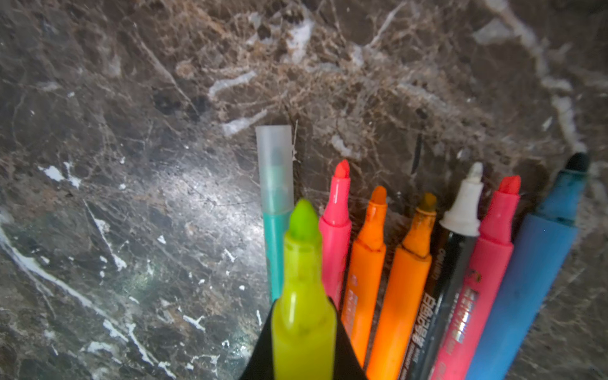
How far into the scene is the marble, counting from the camera in inches? Round it. Tell me briefly. Answer: Roughly 4 inches.
